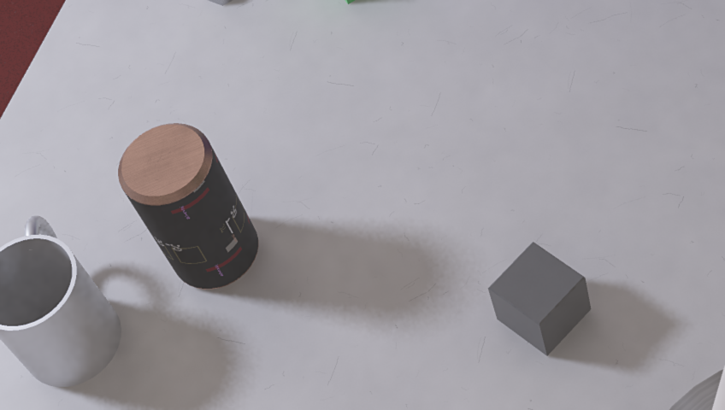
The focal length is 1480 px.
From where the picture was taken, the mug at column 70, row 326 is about 1.001 meters away.
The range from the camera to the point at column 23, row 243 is 1.024 meters.
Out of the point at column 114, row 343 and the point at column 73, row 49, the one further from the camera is the point at column 73, row 49.
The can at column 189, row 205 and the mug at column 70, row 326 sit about 0.119 meters from each other.
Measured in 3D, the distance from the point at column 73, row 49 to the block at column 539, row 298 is 0.486 meters.
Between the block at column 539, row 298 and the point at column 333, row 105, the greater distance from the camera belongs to the point at column 333, row 105.
